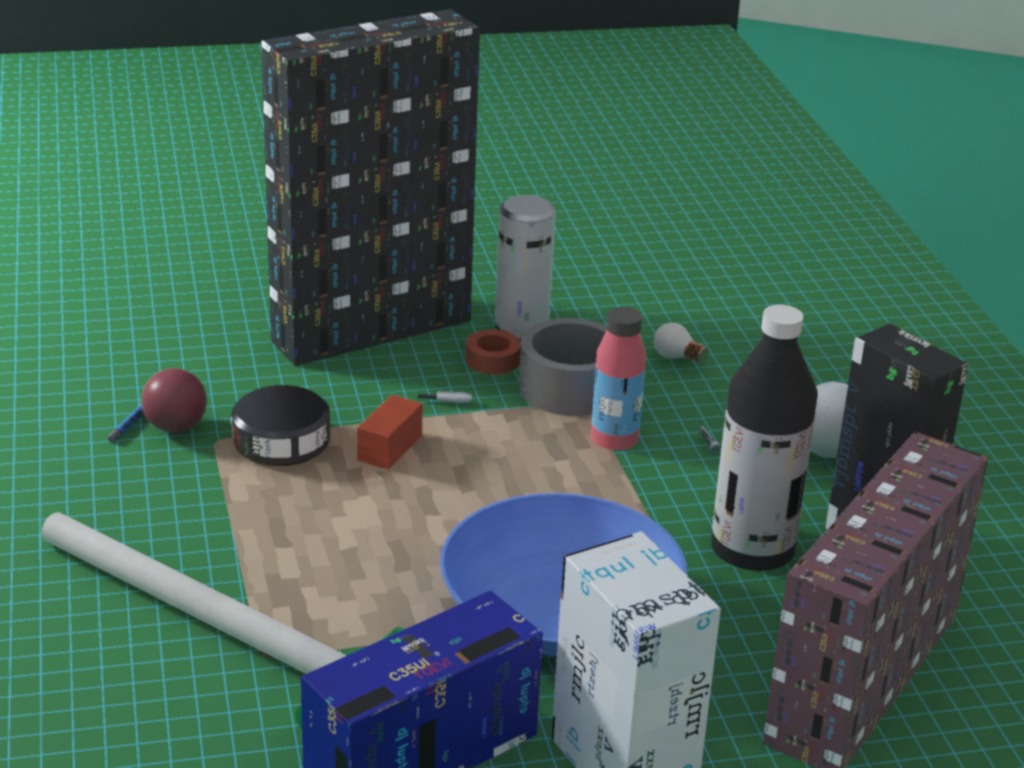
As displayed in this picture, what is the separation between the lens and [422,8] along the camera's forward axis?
245.8 centimetres

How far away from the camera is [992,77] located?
4.326 meters

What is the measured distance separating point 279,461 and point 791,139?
91.8cm

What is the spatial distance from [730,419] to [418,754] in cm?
38.1

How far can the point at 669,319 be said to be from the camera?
184.0 cm

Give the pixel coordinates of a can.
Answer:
(280,425)

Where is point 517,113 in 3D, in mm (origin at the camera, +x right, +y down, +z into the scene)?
(7, -332, 2269)

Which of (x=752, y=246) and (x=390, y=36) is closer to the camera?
(x=390, y=36)

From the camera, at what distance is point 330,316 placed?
1.727 metres

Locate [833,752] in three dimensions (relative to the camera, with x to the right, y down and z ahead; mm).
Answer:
(222, 255, 1280)

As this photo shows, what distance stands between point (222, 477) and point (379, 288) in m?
0.269

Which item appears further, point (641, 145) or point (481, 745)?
point (641, 145)

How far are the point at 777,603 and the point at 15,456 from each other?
65.8cm

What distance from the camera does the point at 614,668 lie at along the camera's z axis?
1.199 m

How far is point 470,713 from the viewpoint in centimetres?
125.2

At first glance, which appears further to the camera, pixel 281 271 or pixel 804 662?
pixel 281 271

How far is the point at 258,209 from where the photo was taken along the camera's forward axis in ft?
6.608

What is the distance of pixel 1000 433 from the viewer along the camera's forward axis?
168.2cm
